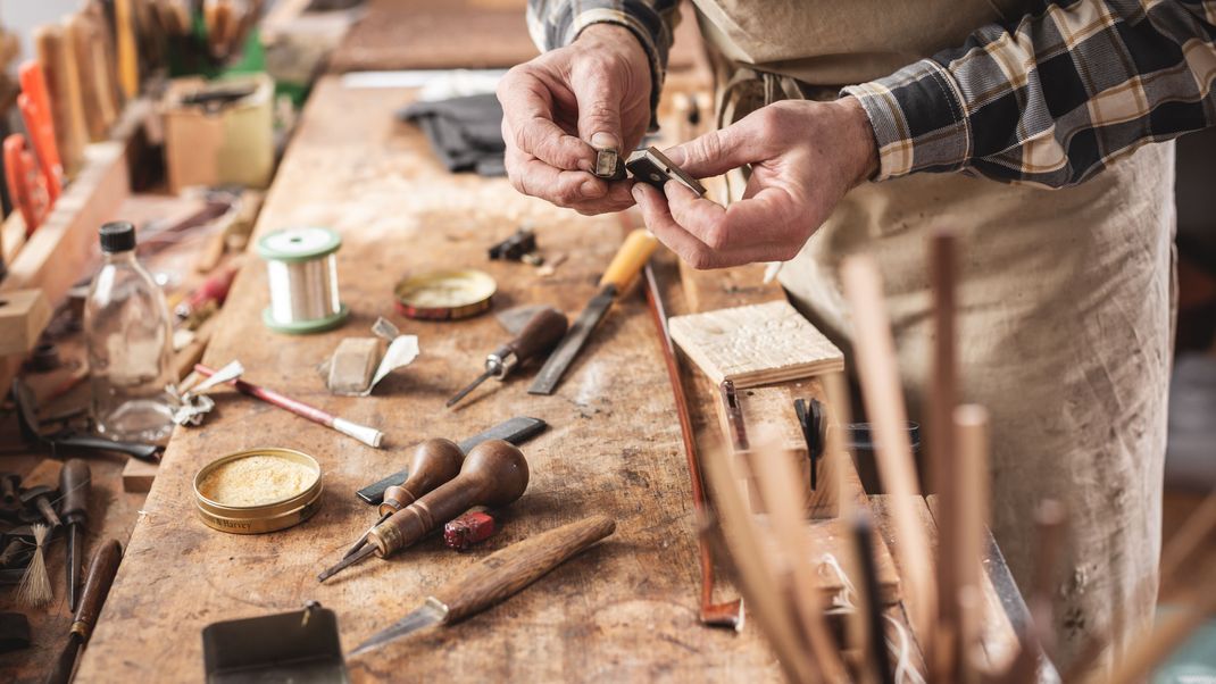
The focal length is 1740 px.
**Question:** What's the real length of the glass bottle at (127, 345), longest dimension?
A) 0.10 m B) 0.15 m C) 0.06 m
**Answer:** B

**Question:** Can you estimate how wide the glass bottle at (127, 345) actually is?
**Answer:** 0.06 m

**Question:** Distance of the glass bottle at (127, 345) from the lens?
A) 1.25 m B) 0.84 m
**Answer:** A

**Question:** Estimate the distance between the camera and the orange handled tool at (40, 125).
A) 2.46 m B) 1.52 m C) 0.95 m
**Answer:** B

